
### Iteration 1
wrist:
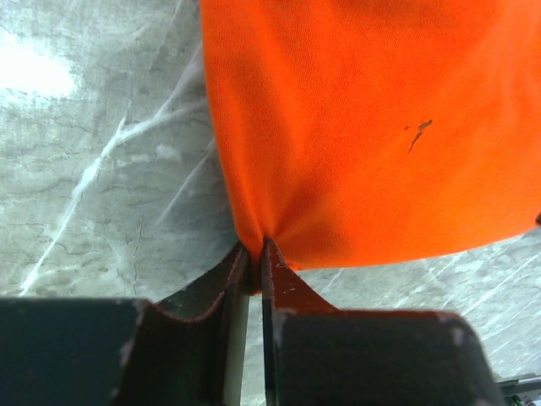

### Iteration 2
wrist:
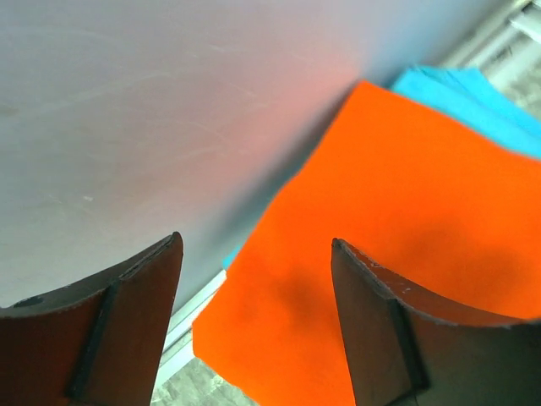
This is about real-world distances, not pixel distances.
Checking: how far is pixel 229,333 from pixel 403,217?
The distance is about 122 millimetres.
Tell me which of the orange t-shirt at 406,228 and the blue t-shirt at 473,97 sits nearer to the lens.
The orange t-shirt is closer.
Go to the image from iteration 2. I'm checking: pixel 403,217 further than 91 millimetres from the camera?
yes
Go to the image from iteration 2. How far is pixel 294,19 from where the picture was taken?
Roughly 130 millimetres.
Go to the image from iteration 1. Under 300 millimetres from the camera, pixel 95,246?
yes
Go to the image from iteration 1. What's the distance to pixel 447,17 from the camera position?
115 millimetres from the camera.
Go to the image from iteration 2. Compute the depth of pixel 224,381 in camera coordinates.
Roughly 262 millimetres from the viewpoint.
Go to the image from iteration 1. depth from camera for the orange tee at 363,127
About 133 millimetres from the camera.
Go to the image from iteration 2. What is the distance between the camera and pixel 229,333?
Looks like 200 millimetres.
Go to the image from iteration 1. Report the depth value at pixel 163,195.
Its depth is about 126 millimetres.
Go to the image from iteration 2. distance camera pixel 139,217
168 millimetres or so.
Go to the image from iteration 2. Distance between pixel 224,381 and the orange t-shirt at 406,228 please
Best guess: 189 millimetres.
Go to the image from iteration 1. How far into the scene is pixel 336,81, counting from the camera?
Estimated at 120 millimetres.
